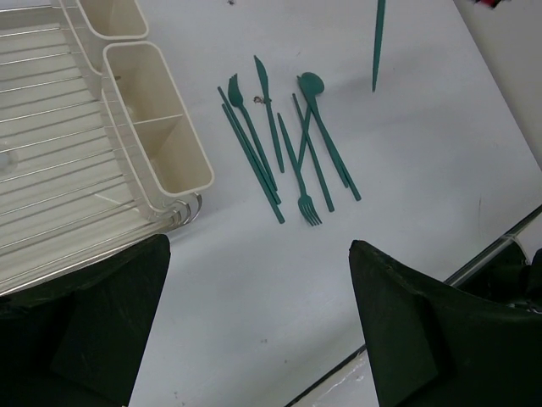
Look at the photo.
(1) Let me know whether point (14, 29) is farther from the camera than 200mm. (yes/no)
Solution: Yes
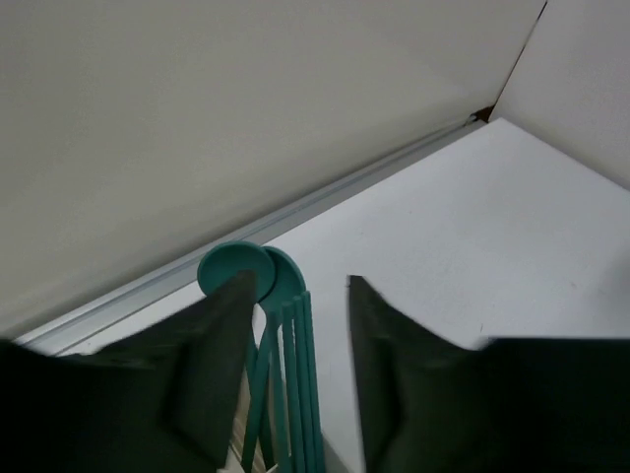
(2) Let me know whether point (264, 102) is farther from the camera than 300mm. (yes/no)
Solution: Yes
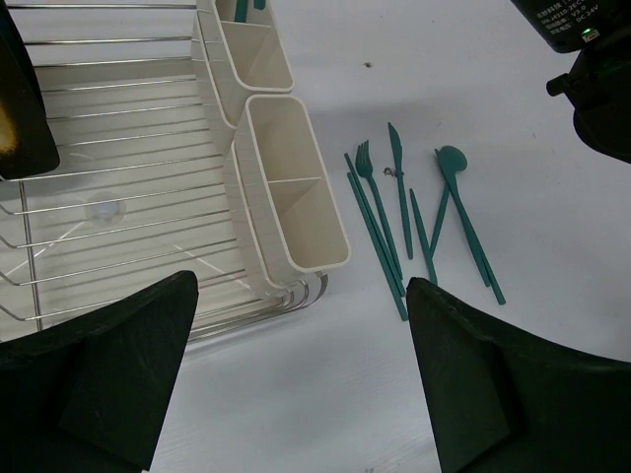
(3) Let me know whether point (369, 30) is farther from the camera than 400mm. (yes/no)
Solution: Yes
